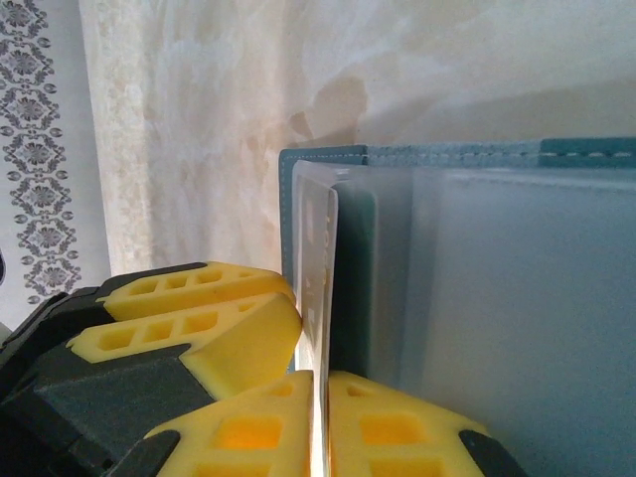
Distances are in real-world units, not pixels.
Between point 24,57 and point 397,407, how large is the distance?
0.670m

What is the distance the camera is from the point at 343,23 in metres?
0.114

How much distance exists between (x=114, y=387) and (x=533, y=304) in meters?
0.097

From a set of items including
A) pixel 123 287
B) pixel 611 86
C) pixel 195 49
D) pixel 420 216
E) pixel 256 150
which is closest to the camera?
pixel 611 86

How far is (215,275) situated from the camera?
14.5 cm

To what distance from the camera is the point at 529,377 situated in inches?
2.83

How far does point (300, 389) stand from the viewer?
0.260 ft

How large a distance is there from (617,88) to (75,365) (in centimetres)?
13.1

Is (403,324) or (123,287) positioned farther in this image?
(123,287)

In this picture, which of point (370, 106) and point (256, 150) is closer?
point (370, 106)

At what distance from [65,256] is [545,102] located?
2.147 ft

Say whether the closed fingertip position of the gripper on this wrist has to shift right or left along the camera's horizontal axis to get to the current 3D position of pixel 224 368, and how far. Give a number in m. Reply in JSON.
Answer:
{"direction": "left", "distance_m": 0.026}

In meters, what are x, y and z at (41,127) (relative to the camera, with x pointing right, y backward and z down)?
(-0.387, -0.540, -0.161)

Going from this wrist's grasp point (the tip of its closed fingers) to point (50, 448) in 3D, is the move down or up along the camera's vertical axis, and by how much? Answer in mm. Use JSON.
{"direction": "down", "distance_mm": 20}

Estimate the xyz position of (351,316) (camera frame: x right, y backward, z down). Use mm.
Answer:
(9, -103, 19)

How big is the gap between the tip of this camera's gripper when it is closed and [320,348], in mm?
10

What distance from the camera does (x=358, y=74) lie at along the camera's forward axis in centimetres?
11.2

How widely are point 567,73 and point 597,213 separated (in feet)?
0.089

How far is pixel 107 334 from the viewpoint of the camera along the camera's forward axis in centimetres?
11.3

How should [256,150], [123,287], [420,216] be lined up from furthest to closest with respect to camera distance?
[256,150] → [123,287] → [420,216]

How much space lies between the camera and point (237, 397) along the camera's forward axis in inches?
2.98

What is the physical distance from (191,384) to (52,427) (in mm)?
39

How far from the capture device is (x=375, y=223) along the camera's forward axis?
93mm

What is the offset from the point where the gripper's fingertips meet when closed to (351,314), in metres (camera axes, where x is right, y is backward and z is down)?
(0.008, -0.009, -0.016)

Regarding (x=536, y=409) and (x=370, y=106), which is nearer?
(x=536, y=409)

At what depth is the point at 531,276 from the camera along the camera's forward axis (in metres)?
0.069

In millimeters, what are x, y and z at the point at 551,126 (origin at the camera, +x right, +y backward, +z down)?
(44, -73, -22)
